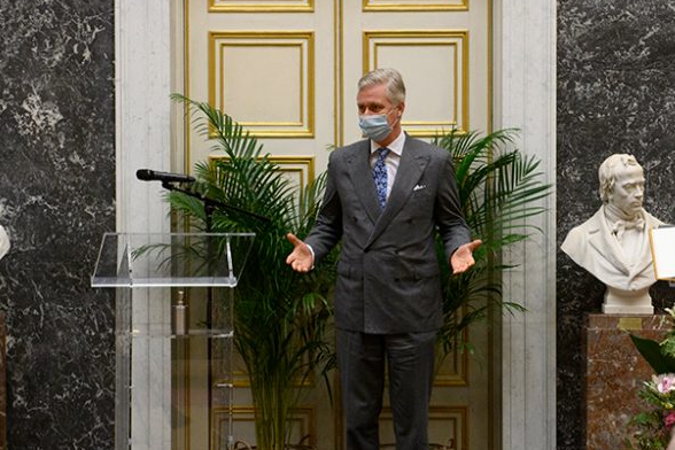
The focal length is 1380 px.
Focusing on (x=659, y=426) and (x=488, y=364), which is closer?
(x=659, y=426)

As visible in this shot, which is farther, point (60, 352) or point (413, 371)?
point (60, 352)

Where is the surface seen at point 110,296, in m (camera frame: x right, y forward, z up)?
(-1.07, 6.54, -0.34)

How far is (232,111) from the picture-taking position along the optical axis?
679cm

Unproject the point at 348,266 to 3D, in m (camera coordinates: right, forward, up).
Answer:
(0.04, 5.37, -0.16)

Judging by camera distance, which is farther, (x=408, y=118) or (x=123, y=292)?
(x=408, y=118)

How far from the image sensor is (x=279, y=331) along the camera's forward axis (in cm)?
624

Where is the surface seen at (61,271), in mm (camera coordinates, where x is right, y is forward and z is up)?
(-1302, 6533, -220)

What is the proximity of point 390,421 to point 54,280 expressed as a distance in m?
1.74

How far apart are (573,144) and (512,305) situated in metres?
0.82

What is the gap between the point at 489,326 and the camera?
22.1ft

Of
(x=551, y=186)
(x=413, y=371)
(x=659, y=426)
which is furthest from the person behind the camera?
(x=551, y=186)

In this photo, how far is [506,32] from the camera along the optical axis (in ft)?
21.1

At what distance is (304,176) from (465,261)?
68.6 inches

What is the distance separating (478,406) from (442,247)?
1.10 m

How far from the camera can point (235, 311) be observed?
627cm

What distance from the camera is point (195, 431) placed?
504 centimetres

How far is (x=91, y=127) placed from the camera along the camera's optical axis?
6.53 m

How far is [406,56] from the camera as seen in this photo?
677cm

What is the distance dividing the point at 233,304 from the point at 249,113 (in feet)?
4.65

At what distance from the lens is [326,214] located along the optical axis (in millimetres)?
5533

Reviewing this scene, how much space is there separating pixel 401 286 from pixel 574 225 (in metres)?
1.43

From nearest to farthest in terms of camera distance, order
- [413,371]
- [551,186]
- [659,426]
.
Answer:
1. [659,426]
2. [413,371]
3. [551,186]
